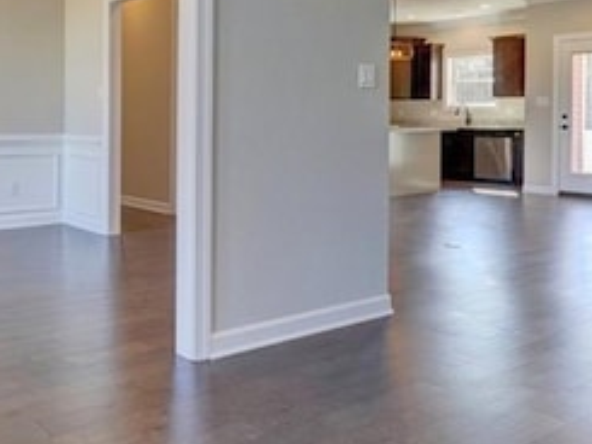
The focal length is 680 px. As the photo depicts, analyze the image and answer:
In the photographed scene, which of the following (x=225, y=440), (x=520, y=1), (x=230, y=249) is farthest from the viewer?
(x=520, y=1)

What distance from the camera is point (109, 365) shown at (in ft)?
9.67

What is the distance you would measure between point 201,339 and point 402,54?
9548 mm

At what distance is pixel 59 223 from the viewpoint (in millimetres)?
6457

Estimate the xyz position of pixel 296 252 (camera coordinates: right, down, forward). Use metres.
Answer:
(-0.03, 0.13, 3.42)

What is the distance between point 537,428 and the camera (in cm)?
267

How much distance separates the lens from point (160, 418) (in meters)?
2.50

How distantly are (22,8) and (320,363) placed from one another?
15.3ft

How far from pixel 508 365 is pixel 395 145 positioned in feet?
20.3

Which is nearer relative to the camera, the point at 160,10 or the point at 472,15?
the point at 160,10

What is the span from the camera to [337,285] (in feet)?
12.0

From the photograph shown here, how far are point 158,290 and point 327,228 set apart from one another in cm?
126

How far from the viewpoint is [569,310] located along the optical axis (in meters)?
4.23

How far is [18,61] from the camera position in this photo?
597cm

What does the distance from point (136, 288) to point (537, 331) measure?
2.21 m

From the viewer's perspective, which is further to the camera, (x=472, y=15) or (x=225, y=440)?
(x=472, y=15)

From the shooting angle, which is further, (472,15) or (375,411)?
(472,15)

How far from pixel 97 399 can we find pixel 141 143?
5.43 metres

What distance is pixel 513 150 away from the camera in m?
11.3

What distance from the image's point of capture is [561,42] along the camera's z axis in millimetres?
9763

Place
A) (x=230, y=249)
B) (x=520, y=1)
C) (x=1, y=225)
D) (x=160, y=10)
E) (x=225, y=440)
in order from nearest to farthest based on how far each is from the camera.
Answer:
(x=225, y=440) < (x=230, y=249) < (x=1, y=225) < (x=160, y=10) < (x=520, y=1)

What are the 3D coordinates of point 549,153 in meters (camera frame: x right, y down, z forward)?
(3.35, -1.01, 10.08)

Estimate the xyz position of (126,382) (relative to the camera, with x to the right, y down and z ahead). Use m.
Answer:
(-0.70, 0.64, 2.78)
